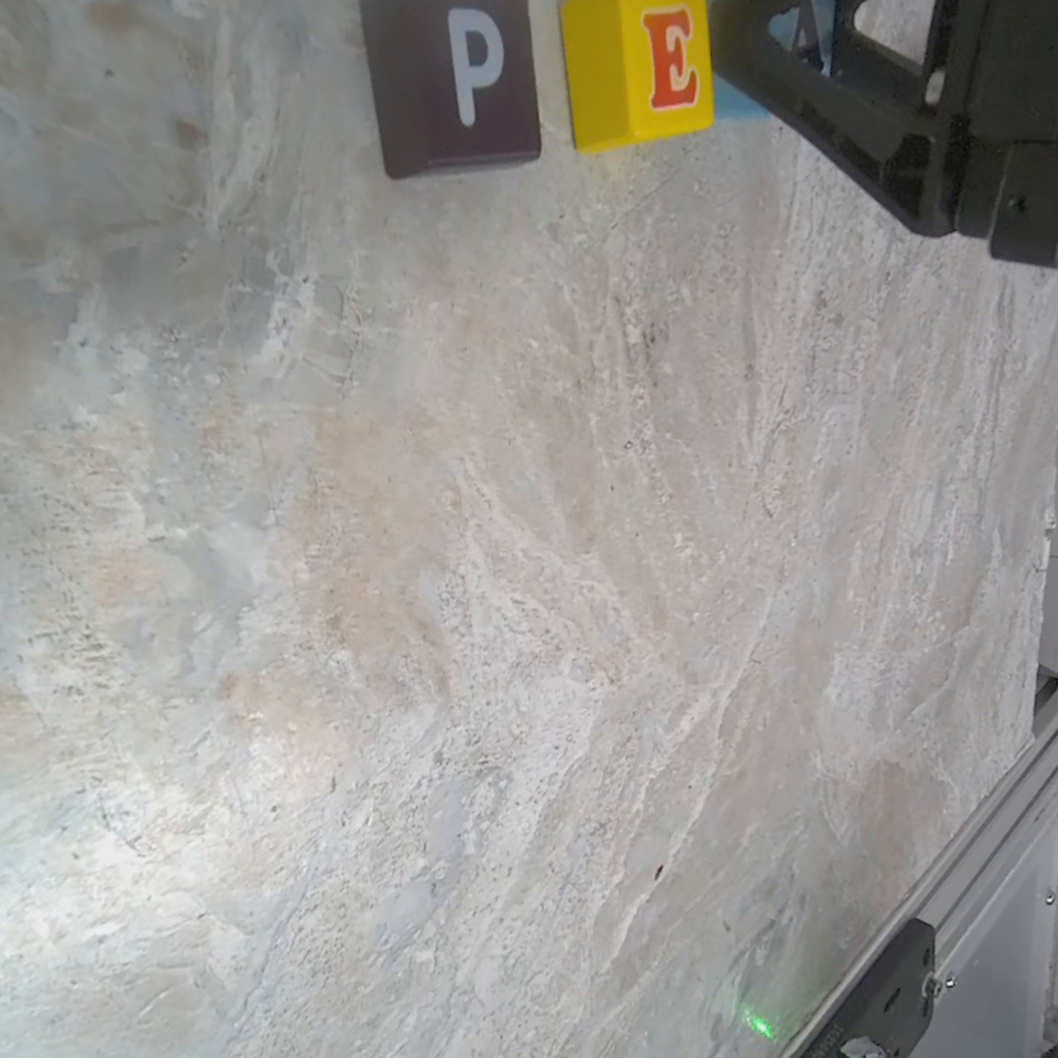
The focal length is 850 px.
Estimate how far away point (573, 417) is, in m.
0.215
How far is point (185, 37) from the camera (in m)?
0.140
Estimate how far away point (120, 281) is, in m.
0.142
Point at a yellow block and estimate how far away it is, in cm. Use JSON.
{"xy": [637, 27], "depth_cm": 17.6}
